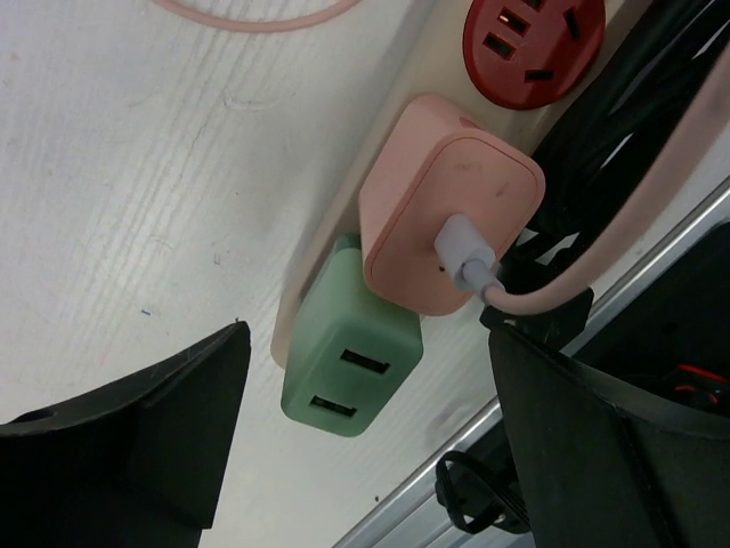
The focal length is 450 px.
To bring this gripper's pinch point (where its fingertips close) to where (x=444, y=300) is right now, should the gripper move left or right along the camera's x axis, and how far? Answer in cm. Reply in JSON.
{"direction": "right", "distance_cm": 1.8}

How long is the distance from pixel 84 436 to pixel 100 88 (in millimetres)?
129

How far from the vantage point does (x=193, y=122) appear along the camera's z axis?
0.502ft

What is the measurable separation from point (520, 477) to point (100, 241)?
17.1 cm

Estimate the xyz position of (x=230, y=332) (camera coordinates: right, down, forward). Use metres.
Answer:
(-0.043, 0.015, 0.134)

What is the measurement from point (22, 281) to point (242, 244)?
0.094 meters

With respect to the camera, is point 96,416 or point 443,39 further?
point 443,39

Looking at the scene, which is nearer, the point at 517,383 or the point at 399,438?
the point at 517,383

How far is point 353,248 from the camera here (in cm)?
13.1

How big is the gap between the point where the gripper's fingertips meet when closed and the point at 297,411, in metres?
0.039

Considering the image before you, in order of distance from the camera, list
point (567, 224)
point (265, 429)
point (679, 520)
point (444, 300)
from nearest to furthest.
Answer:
point (679, 520), point (444, 300), point (567, 224), point (265, 429)

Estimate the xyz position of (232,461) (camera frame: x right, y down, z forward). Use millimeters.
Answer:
(-77, 98, 243)

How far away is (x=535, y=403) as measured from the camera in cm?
11.2

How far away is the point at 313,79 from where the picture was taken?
147 mm

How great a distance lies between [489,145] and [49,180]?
159 mm

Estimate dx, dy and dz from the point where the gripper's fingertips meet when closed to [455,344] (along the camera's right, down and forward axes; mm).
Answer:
(39, 11, 57)

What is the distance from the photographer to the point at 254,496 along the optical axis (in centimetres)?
25.9

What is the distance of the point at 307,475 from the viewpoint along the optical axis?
0.251 m

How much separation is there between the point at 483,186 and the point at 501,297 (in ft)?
0.097

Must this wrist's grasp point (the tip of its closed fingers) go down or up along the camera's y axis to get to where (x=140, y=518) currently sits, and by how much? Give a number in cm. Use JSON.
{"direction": "down", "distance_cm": 2.5}

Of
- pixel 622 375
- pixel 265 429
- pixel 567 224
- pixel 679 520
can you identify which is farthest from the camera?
pixel 265 429

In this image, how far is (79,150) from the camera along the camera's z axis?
0.156 metres

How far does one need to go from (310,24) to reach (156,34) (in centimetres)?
4.8

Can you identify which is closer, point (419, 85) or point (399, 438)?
point (419, 85)

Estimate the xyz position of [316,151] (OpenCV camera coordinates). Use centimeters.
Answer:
(-2.0, -4.6, 15.9)

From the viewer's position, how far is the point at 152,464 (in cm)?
8.4

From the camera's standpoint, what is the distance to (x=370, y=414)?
0.121m
